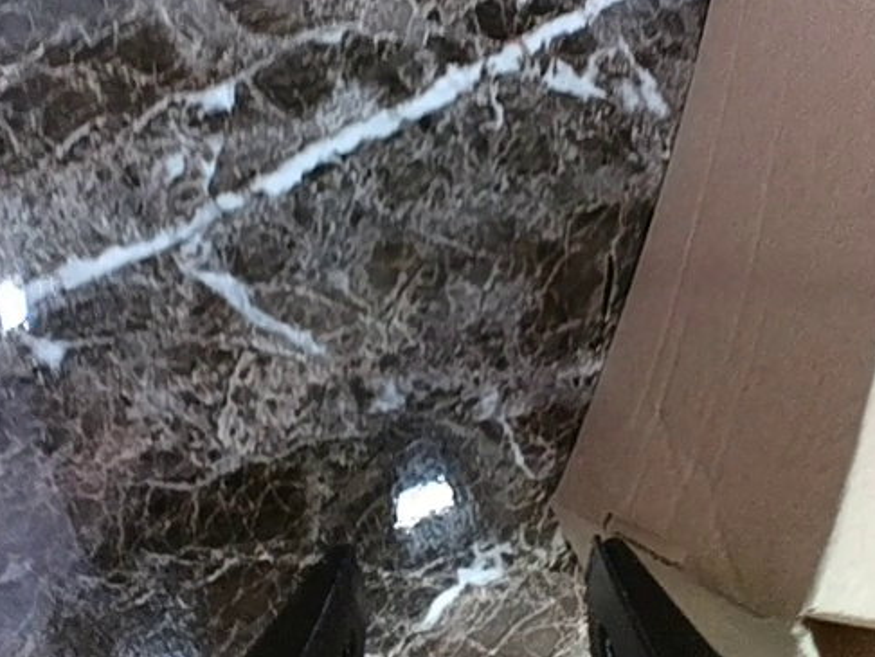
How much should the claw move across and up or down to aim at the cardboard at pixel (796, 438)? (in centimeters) 5.2 cm to the right / 2.2 cm up
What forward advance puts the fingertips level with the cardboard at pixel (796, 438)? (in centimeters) about 0.5 cm
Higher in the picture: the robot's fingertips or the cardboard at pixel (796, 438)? the cardboard at pixel (796, 438)
